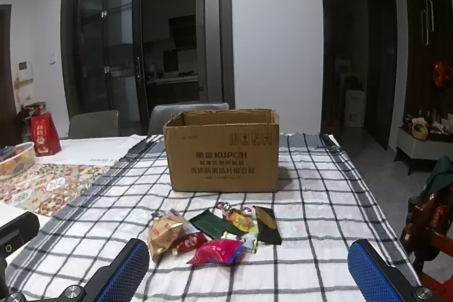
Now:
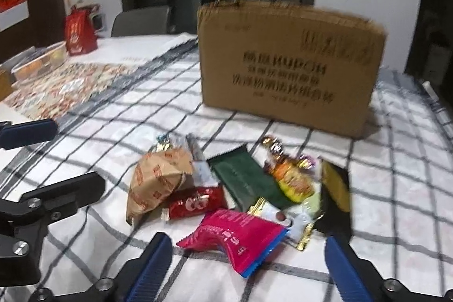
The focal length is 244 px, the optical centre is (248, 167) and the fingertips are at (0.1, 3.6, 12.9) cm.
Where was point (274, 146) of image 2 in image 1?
[225, 206]
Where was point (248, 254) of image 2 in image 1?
[227, 254]
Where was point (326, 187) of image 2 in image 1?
[260, 220]
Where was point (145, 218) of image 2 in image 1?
[162, 256]
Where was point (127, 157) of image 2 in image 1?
[133, 229]
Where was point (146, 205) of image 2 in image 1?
[162, 247]
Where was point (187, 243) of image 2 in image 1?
[193, 260]
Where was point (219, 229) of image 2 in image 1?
[209, 246]
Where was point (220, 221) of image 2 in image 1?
[208, 244]
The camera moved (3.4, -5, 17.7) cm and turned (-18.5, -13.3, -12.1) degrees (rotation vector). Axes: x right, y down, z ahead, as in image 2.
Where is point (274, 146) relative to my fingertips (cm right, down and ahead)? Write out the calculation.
Match in image 1: (225, 206)
Lens distortion: small
Corrected for the turn = (225, 206) rotated by (18.5, 13.3, 12.1) degrees = (283, 127)
Shift in y = 127 - 146 = -19 px
Pixels from centre = 127 - 167 = -40 px
Depth = (focal length · move down - pixels from centre · move ahead) / shift = (244 · (-5) - (-40) · 17.7) / (-19) = (-1220 - (-708)) / (-19) = -512 / (-19) = 26.9 cm
Right of the camera = (x - centre x) · depth / focal length = (274 - 248) · 26.9 / 244 = 2.9 cm
Down from the camera = (y - centre y) · depth / focal length = (146 - 167) · 26.9 / 244 = -2.3 cm
Offset = (right, down, depth) - fingertips = (2.9, -2.3, 26.9) - (0.1, 3.6, 12.9) = (2.8, -5.9, 14.0) cm
If I closed now, would that point be between the fingertips? no
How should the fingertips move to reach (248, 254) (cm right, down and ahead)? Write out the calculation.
Match in image 1: (227, 254)
Lens distortion: small
Corrected for the turn = (227, 254) rotated by (18.5, 13.3, 12.1) degrees = (275, 172)
Shift in y = 172 - 254 = -82 px
Pixels from centre = 172 - 167 = 5 px
Depth = (focal length · move down - pixels from centre · move ahead) / shift = (244 · (-5) - 5 · 17.7) / (-82) = (-1220 - 88.5) / (-82) = -1308.5 / (-82) = 16.0 cm
Right of the camera ≈ 0.0 cm
Down from the camera ≈ 6.0 cm
Offset = (right, down, depth) - fingertips = (0.0, 6.0, 16.0) - (0.1, 3.6, 12.9) = (-0.1, 2.4, 3.1) cm
If I closed now, would that point be between the fingertips? no
